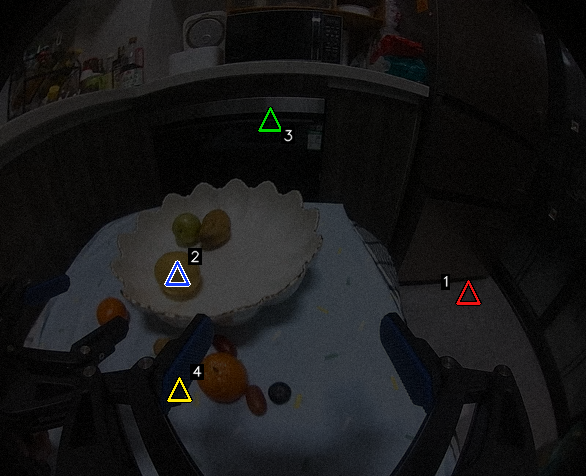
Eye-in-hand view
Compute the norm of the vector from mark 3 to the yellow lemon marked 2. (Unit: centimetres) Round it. Approximately 58cm
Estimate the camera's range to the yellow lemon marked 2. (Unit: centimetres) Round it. Approximately 23cm
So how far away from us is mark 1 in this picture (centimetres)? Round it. Approximately 92cm
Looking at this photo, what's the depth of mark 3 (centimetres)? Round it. Approximately 61cm
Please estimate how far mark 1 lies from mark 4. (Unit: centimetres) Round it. Approximately 128cm
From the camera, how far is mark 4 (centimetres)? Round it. Approximately 7cm
